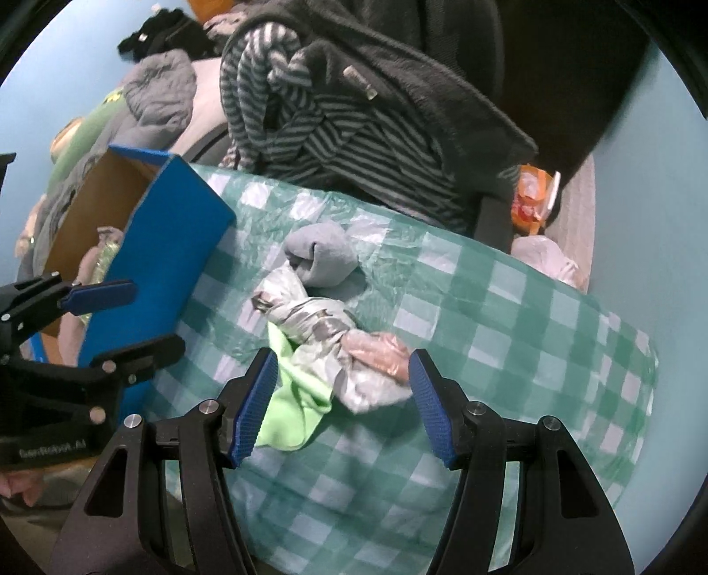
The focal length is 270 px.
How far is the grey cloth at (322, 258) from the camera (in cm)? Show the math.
Physical size ~ 5.4 cm
Edge pixels: (306, 225), (336, 285)
Size in the image = sqrt((336 - 306)**2 + (285 - 225)**2) = 67 px
Distance from the camera = focal length * physical size / size in the image = 270 * 5.4 / 67 = 21.8 cm
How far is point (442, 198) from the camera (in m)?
0.42
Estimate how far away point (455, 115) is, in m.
0.26
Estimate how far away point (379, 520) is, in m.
0.17
